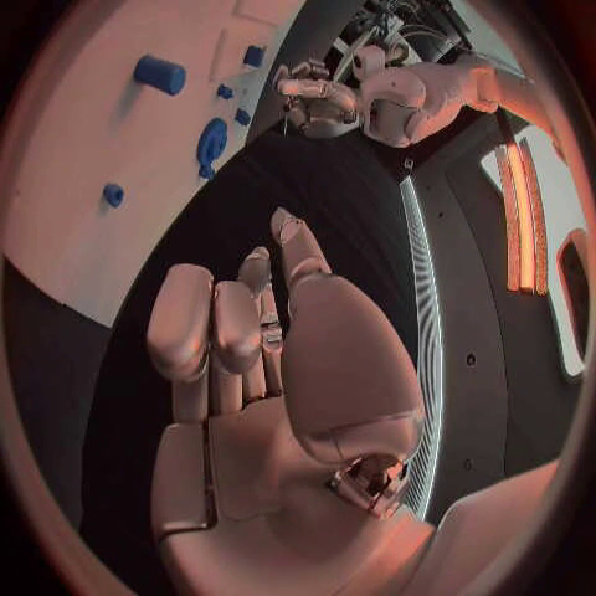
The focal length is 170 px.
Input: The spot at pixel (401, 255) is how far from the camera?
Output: 152.1cm
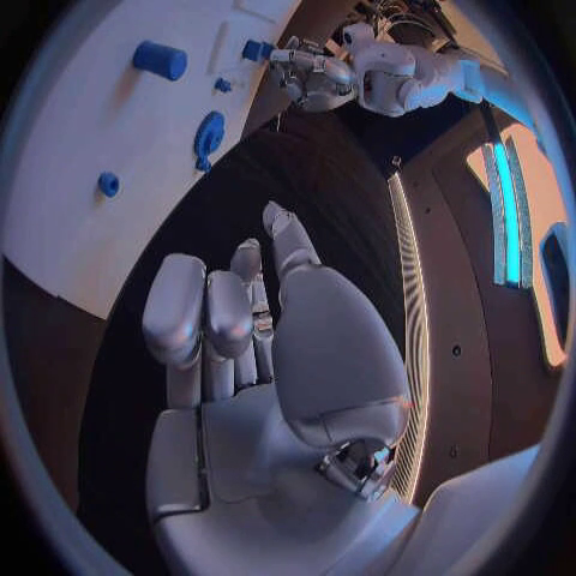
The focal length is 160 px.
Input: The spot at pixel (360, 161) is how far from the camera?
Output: 174.4cm
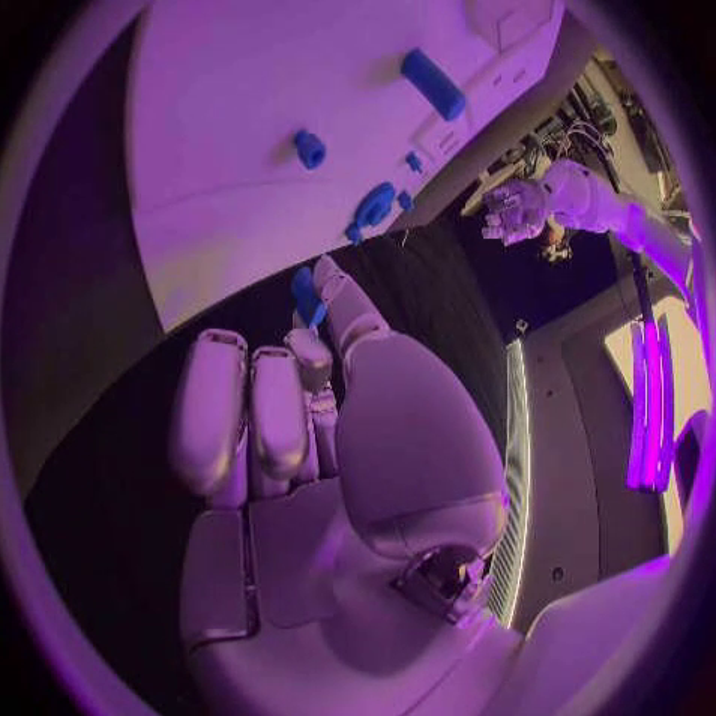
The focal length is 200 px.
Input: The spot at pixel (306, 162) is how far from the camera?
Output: 7.5cm
